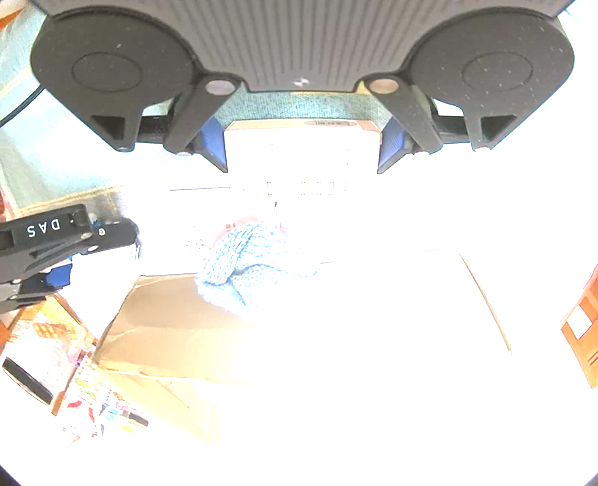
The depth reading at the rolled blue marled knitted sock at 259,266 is 13 centimeters.
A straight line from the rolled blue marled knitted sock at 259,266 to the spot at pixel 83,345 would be 41 centimeters long.
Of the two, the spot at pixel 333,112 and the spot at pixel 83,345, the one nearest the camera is the spot at pixel 333,112.
